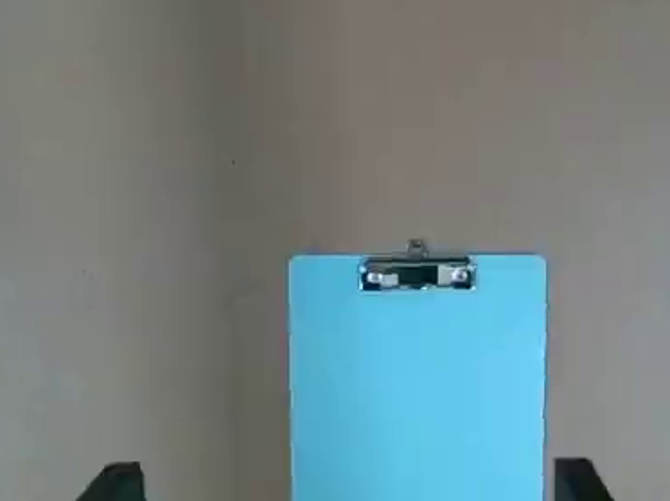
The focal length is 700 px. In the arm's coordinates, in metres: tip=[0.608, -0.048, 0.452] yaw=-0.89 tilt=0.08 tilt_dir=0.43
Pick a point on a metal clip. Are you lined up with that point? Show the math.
Metal clip: pixel (417, 270)
Where the gripper would land: (376, 263)
Offset right in the image ≈ 0.036 m
Offset up in the image ≈ -0.007 m
Image right, in the arm's axes = (cos(yaw), sin(yaw)) = (cos(-0.89), sin(-0.89)) = (0.629, -0.777)
Image up, in the arm's axes = (-sin(yaw), cos(yaw)) = (0.777, 0.629)
Move = offset right × image right + offset up × image up = 0.036 × (0.629, -0.777) + (-0.007) × (0.777, 0.629) = (0.017, -0.032) m
Goal = tip + move = (0.608, -0.048) + (0.017, -0.032) = (0.625, -0.080) m
Distance to move = √(0.017² + (-0.032)²) = 0.036 m
Lined up (within 0.02 m)? 0.036 ≥ 0.02, so no
